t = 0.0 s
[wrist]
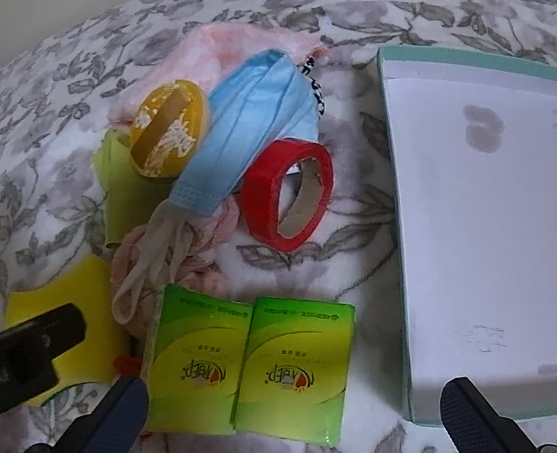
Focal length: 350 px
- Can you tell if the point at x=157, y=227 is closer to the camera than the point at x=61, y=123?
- Yes
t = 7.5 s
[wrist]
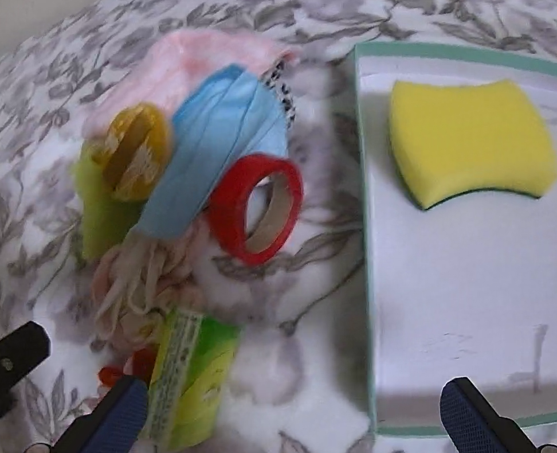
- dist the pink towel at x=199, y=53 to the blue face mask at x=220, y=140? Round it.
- 8 centimeters
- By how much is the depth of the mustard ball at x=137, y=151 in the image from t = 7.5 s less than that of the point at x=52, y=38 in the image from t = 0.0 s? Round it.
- 33 centimeters
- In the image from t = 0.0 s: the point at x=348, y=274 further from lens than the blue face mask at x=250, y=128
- Yes
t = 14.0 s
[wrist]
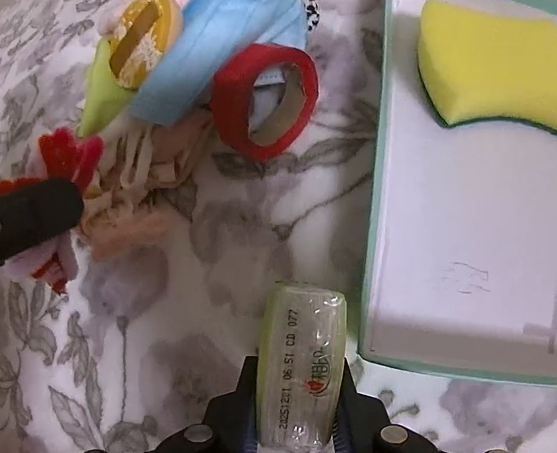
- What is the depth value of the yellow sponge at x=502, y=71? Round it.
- 13 centimeters
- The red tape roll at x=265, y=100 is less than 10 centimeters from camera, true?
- No
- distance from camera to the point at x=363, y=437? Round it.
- 7 centimeters
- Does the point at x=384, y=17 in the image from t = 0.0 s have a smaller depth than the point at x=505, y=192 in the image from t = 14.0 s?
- No
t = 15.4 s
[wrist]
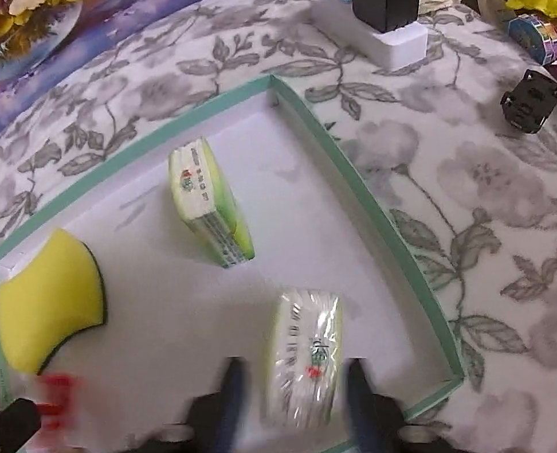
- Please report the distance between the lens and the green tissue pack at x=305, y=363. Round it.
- 12 centimeters
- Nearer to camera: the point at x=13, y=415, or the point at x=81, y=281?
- The point at x=13, y=415
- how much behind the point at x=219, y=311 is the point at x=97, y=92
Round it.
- 14 centimeters
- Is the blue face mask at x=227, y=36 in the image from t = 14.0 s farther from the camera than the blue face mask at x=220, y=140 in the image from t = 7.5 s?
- No
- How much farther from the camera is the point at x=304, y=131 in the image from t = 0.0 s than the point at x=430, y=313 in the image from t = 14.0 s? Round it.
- 4 centimeters
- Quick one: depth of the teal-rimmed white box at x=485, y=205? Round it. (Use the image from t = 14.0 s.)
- 15 centimeters
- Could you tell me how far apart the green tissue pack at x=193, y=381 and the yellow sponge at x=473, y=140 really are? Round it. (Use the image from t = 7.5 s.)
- 19 centimeters
